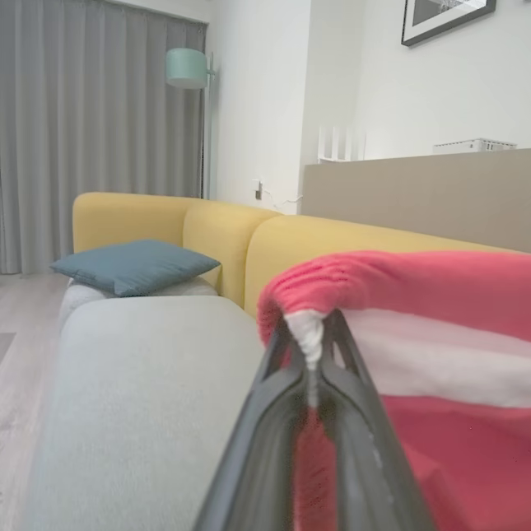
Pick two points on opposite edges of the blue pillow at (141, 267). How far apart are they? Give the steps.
Actual size ≈ 50.8 cm
Edges: (74, 279), (208, 257)
Size in pixels = √((208 − 74)² + (279 − 257)²) = 136 px
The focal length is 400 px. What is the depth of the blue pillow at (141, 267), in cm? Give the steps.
Depth = focal length × actual size ÷ size in pixels = 400 × 50.8 ÷ 136 = 149.4 cm
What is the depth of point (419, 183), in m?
1.157
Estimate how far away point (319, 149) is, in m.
1.793
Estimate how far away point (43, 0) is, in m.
2.757
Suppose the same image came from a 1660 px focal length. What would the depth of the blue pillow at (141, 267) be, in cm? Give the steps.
Depth = focal length × actual size ÷ size in pixels = 1660 × 50.8 ÷ 136 = 620.1 cm
